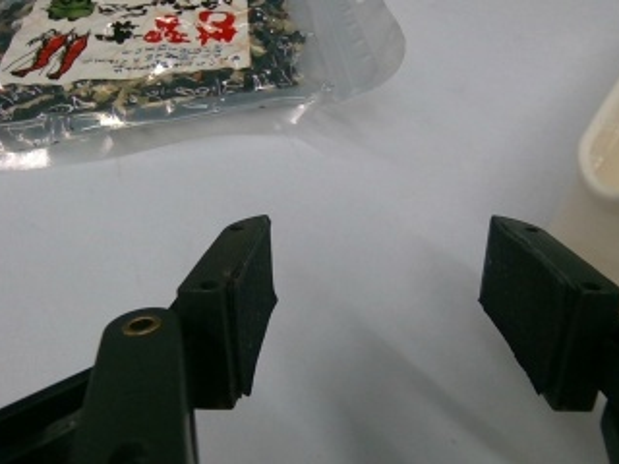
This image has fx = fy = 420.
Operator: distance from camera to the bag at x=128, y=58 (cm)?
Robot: around 21.5 centimetres
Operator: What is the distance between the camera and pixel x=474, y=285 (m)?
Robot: around 0.145 metres
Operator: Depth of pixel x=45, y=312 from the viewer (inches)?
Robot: around 5.8 inches
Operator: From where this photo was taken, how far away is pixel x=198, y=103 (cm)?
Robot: around 19.6 centimetres
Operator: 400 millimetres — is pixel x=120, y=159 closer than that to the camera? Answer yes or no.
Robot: yes
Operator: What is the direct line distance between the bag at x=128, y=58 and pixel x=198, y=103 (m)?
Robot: around 0.051 metres
